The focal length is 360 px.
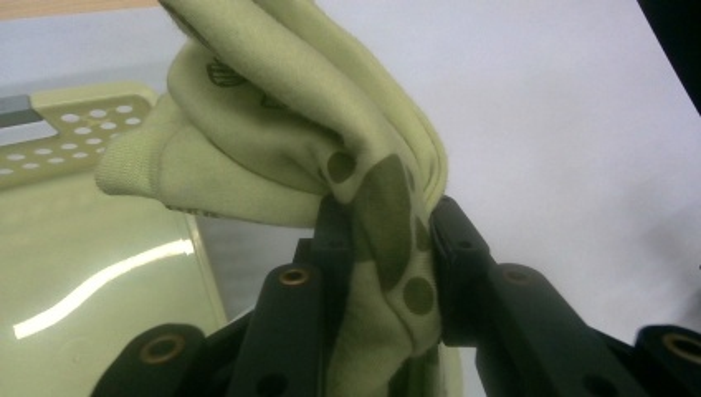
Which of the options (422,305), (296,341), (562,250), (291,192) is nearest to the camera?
(296,341)

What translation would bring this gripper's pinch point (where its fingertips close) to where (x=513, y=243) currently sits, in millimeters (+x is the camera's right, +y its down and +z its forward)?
(155, 38, 248)

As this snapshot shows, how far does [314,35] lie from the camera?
0.286ft

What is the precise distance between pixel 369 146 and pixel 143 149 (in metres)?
0.064

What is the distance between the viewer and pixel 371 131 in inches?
3.23

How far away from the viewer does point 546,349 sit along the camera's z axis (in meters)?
0.053

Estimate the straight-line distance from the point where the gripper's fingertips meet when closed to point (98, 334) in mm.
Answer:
254

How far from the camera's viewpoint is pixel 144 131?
10.2cm

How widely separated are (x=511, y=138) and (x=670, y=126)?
24.5cm

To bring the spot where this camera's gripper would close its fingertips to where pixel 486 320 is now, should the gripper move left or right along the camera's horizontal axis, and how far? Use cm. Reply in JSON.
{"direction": "right", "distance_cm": 1.7}

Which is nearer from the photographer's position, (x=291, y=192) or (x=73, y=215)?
(x=291, y=192)

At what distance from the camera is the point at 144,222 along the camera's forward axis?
0.280 m

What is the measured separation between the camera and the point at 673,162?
0.444 m

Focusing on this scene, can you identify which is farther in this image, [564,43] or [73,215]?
[564,43]

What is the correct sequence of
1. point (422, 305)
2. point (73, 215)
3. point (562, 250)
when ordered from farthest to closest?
point (562, 250) > point (73, 215) > point (422, 305)

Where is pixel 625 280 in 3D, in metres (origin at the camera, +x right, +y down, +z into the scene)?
(0.300, 0.089, 0.388)

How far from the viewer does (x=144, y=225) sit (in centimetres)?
28.0

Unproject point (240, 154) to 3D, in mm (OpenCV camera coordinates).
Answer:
(-29, -12, 96)

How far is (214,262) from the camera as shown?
0.287 m

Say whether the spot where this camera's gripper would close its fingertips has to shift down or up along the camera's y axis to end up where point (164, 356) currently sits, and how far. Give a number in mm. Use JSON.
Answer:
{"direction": "down", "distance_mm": 18}

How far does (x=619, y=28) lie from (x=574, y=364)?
1.948 feet

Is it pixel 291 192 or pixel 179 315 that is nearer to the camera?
pixel 291 192

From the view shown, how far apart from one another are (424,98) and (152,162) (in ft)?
1.047

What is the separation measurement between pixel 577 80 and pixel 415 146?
1.475ft

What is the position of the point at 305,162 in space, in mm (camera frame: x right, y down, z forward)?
(-12, -9, 94)

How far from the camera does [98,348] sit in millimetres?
253

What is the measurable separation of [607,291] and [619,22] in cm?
36.3
